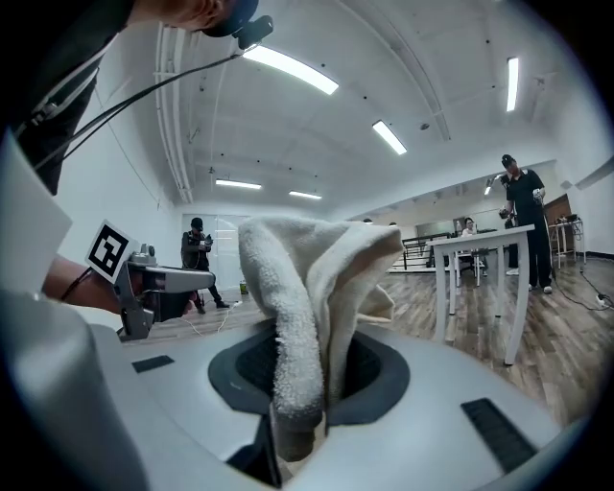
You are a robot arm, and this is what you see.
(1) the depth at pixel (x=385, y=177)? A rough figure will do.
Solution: Depth: 411 centimeters.
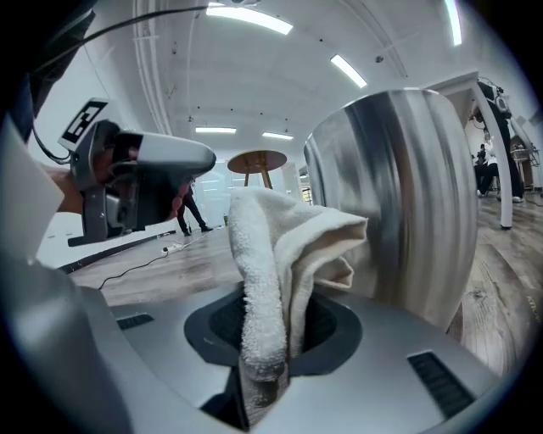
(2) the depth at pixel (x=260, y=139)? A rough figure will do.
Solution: Depth: 491 centimeters.
